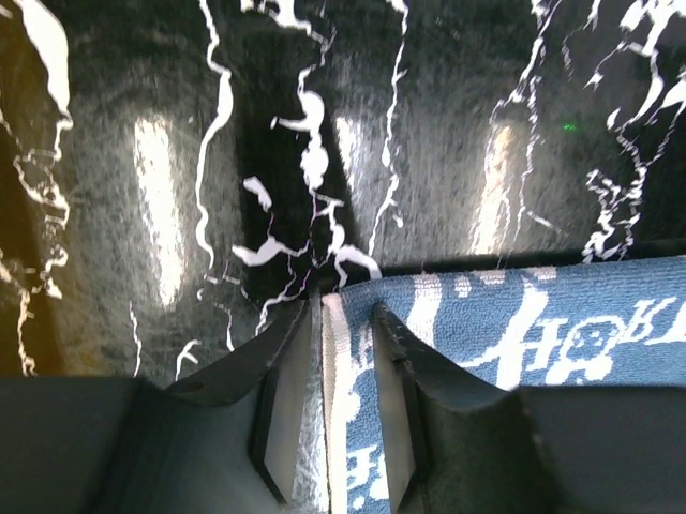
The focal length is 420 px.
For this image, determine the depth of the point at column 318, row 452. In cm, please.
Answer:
18.1 centimetres.
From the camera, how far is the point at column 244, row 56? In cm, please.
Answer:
11.5 centimetres.
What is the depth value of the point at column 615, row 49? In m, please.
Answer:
0.133 metres.
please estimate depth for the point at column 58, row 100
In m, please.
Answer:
0.112 metres.
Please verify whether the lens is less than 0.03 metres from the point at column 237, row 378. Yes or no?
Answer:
No.
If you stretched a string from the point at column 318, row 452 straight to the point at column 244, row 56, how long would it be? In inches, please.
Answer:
6.2 inches.
